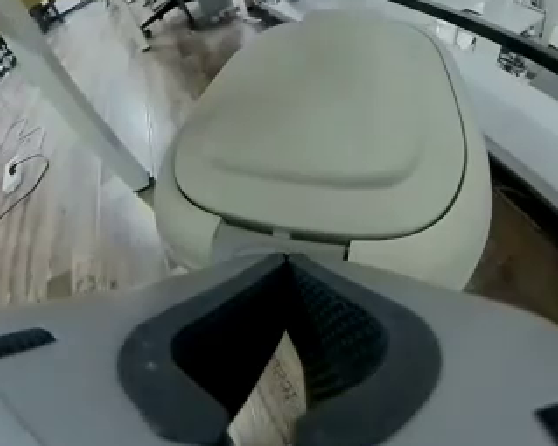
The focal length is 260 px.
**Please estimate how far the spot at pixel 207,21 lies from the spot at pixel 174,16. In cm, please. Tell me briefly.**
49.4 centimeters

**ok so the spot at pixel 168,27 and the spot at pixel 520,174, which one is further away from the camera in this shot
Tell me briefly.**
The spot at pixel 168,27 sits farther back.

**The spot at pixel 207,21 — depth? In cm, please. Tell me briefly.**
The camera is 124.5 centimeters from the spot at pixel 207,21.

**How far off is the spot at pixel 79,100 from whoever took this picture? In cm, please. Tell me briefly.**
The camera is 43.3 centimeters from the spot at pixel 79,100.

**Distance, the spot at pixel 520,174 to the spot at pixel 79,100? In cm, please. Tell me briefly.**
Approximately 91.3 centimeters.

**Which is at a greater distance from the camera, the spot at pixel 139,196 or the spot at pixel 216,49? Tell me briefly.**
The spot at pixel 216,49, it's more distant.

**Tell me how far into the scene the spot at pixel 174,16 sits, measured from the camera. In cm, please. Tell me briefly.**
145.6 centimeters.

